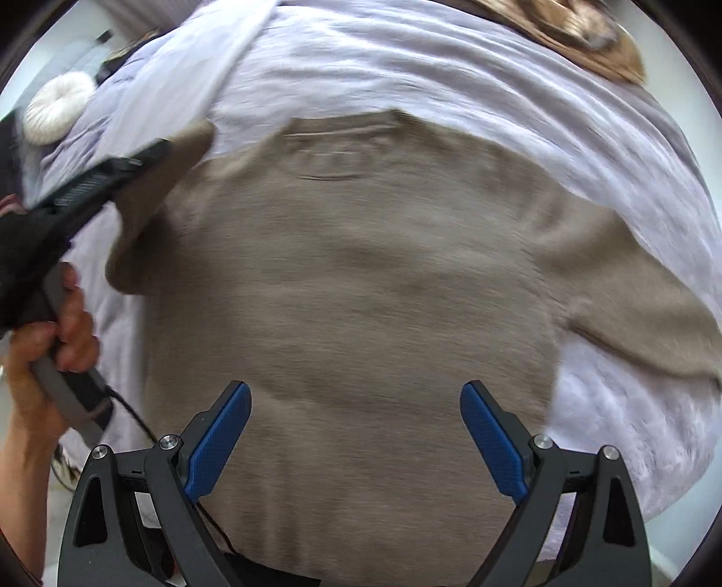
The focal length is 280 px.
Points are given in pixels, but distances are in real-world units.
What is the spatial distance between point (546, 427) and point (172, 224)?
436 mm

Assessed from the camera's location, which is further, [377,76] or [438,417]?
[377,76]

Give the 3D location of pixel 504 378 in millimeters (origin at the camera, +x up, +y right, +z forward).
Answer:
(-53, 116, 189)

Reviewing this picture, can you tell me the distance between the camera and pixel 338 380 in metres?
0.213

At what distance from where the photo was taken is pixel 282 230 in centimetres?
24.3

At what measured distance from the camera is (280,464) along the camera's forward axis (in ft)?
0.673

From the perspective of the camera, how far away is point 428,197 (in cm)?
22.2

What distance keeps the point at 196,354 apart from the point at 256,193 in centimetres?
17.2

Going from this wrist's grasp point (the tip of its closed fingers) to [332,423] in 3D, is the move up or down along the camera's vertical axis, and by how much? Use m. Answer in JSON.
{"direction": "down", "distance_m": 0.053}

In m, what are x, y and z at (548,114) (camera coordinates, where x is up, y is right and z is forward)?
(0.227, 0.225, 0.204)

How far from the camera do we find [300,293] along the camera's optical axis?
22.9cm

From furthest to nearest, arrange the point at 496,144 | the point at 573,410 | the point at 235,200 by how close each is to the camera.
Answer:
the point at 235,200, the point at 496,144, the point at 573,410

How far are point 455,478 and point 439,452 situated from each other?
27 millimetres

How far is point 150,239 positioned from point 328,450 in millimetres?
315

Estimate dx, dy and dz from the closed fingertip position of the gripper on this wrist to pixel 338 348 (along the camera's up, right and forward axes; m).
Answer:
(0.006, -0.013, 0.088)

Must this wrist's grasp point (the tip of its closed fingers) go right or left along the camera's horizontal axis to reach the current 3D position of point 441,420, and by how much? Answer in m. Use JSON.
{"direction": "right", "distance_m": 0.066}

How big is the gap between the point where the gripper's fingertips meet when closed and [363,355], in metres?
0.084

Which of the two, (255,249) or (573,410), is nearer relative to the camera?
(573,410)

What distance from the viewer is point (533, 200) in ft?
0.666

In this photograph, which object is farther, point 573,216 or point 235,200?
point 235,200

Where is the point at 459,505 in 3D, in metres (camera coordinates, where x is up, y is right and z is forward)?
(-0.156, 0.084, 0.172)

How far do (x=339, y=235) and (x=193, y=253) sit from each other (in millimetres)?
161

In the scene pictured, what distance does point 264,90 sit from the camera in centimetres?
28.5

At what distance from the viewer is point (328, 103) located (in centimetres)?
25.8

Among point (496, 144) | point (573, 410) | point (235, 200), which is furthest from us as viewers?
point (235, 200)

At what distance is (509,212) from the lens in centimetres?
20.6

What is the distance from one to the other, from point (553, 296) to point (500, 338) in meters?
0.063
